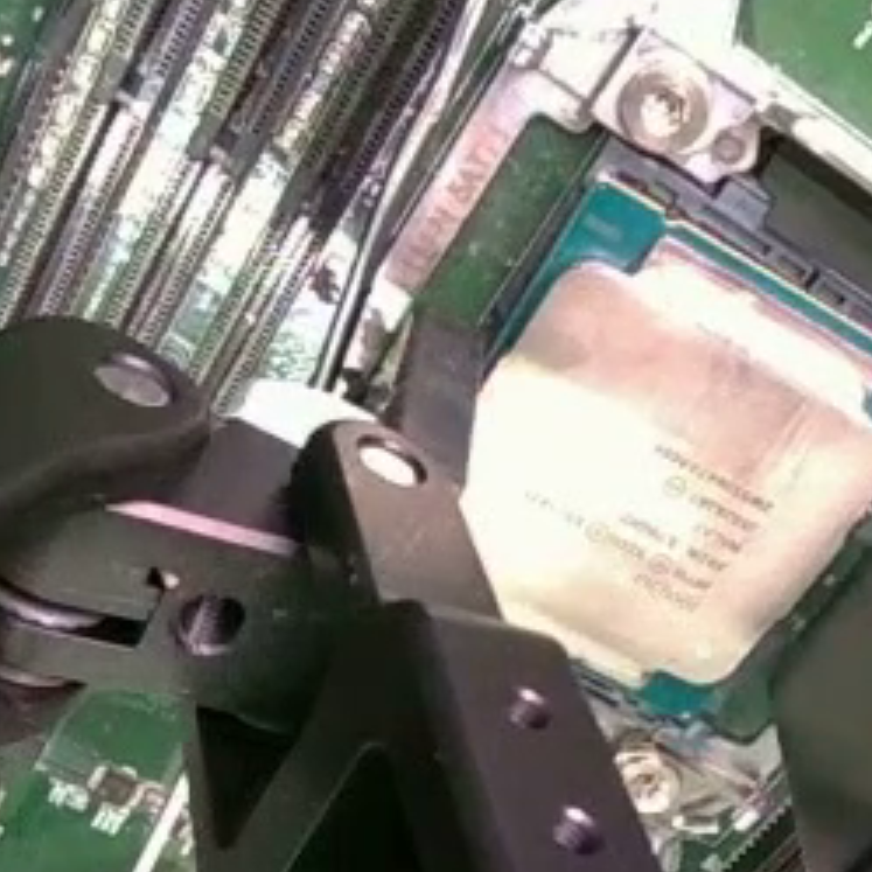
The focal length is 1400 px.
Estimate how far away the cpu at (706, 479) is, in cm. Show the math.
Physical size ≈ 4.4 cm
Edges: (498, 360), (835, 554)
Size in the image = √((835 − 498)² + (554 − 360)²) = 389 px
Distance = focal length × physical size ÷ size in the image = 1400 × 4.4 ÷ 389 = 15.8 cm
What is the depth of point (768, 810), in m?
0.185
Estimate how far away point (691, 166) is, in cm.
13.8
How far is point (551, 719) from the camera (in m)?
0.084
